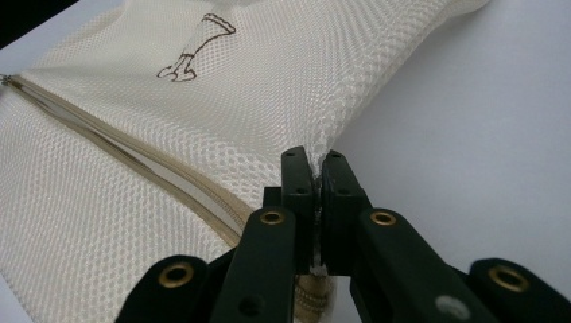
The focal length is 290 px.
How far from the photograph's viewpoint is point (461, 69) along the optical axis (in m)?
0.190

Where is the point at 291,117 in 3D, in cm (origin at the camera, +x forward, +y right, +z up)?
(17.2, 0.4, 2.5)

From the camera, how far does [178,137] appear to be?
14.3 cm

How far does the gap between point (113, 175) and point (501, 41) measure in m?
0.257

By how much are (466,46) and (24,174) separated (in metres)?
0.304

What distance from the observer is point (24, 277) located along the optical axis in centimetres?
14.1

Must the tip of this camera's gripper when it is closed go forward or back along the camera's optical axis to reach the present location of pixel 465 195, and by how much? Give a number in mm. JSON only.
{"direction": "forward", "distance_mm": 31}

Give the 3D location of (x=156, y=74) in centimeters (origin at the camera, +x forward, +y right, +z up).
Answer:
(23.5, -10.3, 7.0)

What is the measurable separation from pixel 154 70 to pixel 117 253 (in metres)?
0.169

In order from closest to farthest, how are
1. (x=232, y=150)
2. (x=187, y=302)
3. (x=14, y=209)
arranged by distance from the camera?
1. (x=187, y=302)
2. (x=232, y=150)
3. (x=14, y=209)

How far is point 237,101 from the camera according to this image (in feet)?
0.634

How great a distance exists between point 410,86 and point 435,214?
0.090 meters

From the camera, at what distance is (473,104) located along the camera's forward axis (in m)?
0.172

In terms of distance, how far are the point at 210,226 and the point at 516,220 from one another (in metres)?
0.135

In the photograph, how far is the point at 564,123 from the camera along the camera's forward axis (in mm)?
153

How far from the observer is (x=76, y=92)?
20.7 cm

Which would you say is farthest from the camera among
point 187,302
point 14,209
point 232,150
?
point 14,209

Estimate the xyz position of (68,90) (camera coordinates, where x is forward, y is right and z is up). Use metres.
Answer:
(0.211, -0.157, 0.051)

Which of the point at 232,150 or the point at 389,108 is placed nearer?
the point at 232,150

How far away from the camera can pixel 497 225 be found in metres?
0.133

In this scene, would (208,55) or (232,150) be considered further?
(208,55)

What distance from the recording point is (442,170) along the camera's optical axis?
0.154 m

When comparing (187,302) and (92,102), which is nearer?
(187,302)

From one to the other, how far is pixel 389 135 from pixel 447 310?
14.1 cm

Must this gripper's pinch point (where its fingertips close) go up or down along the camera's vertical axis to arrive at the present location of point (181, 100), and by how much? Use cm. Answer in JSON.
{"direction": "up", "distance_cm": 4.8}

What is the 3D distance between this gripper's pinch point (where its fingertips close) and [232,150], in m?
0.034

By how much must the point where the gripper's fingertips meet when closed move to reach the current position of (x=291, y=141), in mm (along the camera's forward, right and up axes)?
(47, -5, 17)
